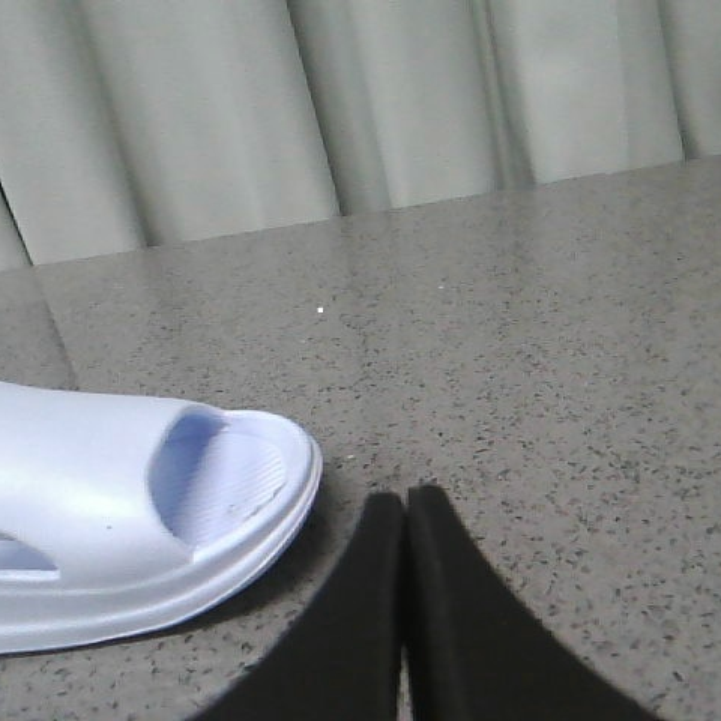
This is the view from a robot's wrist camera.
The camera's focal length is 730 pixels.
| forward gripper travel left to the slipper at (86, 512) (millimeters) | 87 |
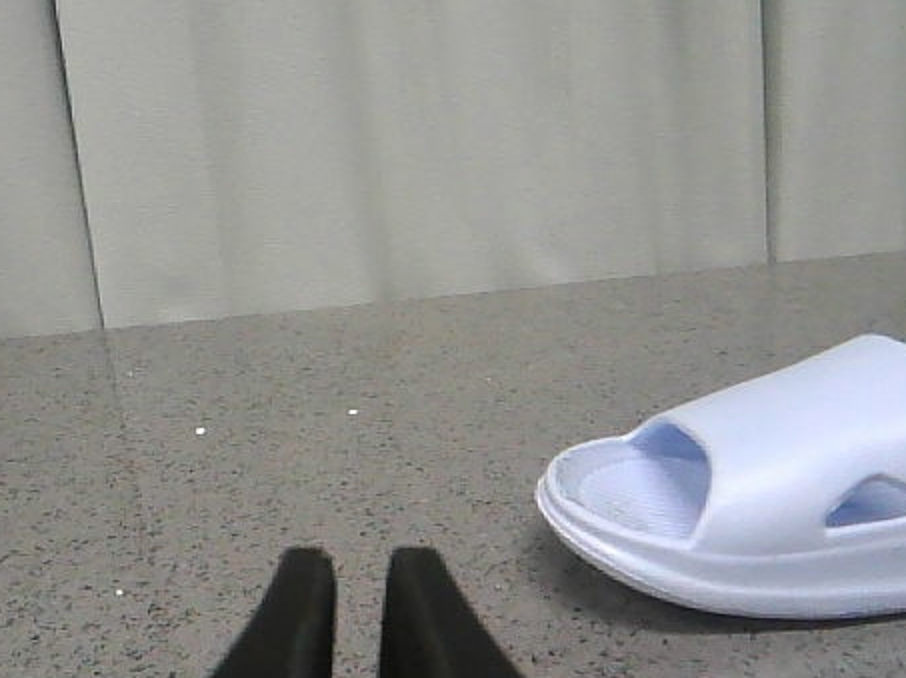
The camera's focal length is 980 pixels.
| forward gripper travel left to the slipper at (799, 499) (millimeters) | 144 |
